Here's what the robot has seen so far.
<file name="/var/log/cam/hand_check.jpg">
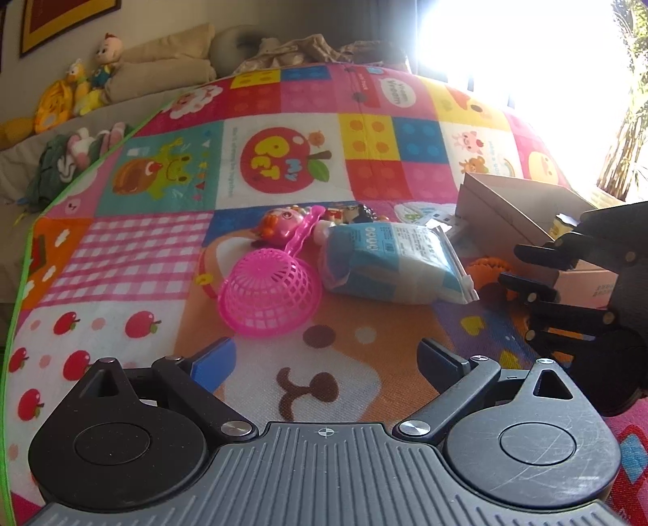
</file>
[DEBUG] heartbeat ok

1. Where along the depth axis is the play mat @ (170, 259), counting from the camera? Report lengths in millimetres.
about 293 mm
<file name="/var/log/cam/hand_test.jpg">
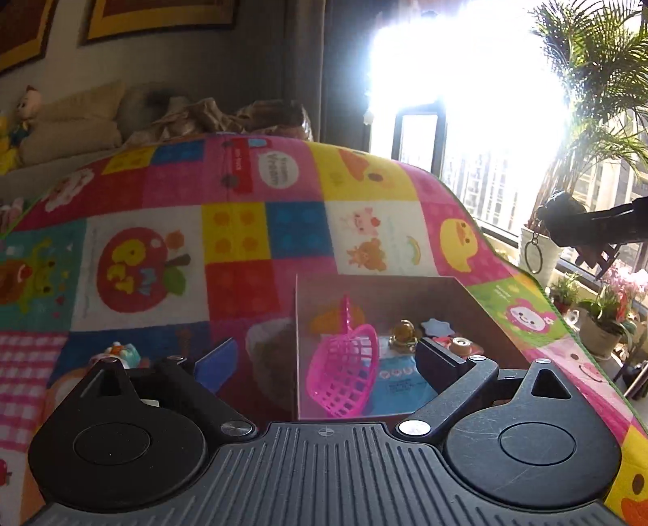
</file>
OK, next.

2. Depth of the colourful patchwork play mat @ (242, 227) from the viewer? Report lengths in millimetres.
about 451 mm
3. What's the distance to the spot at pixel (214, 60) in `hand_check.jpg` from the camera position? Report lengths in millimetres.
about 936 mm
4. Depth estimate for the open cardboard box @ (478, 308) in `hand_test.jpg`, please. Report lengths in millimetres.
about 297 mm
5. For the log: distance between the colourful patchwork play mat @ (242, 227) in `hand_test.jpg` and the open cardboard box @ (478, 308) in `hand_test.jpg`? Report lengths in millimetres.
about 347 mm
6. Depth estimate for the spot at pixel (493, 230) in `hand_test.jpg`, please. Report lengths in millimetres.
about 2068 mm
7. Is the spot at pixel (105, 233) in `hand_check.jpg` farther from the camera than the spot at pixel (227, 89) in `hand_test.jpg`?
no
